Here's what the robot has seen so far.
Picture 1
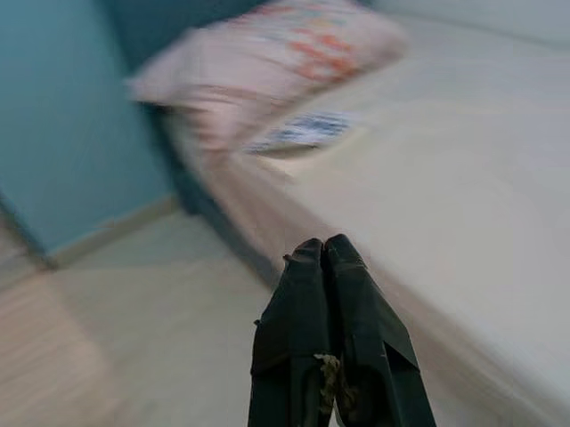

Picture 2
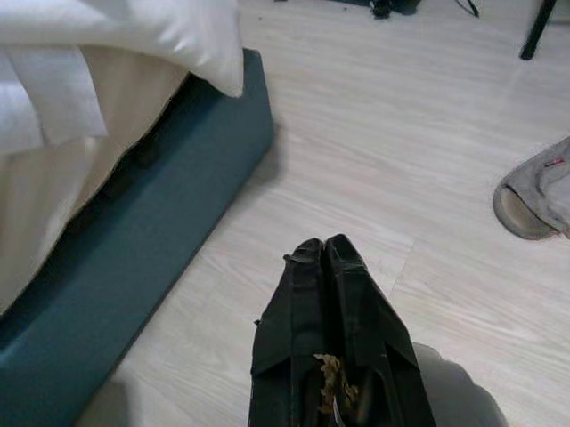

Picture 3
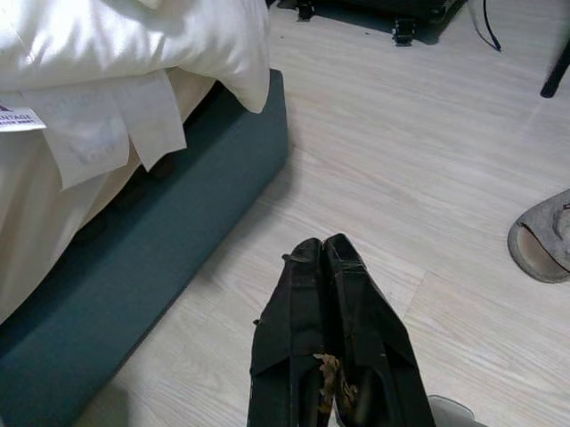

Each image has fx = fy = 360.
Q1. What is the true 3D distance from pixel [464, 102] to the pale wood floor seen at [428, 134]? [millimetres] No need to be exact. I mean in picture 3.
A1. 128 mm

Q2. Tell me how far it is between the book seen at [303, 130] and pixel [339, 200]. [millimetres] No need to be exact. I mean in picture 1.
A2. 227 mm

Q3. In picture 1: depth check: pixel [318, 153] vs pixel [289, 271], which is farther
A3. Pixel [318, 153]

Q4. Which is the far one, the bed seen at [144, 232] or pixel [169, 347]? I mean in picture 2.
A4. Pixel [169, 347]

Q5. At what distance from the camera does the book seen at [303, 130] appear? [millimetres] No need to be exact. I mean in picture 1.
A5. 756 mm

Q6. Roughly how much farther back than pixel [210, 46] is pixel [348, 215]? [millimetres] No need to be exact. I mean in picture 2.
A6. 276 mm

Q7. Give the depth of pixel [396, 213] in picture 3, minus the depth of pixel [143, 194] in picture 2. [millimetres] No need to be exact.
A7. 216 mm

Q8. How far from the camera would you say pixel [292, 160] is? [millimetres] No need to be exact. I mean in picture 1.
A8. 688 mm

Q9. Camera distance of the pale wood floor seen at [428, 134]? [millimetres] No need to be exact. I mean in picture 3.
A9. 736 mm

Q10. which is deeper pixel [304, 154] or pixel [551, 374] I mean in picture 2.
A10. Pixel [304, 154]

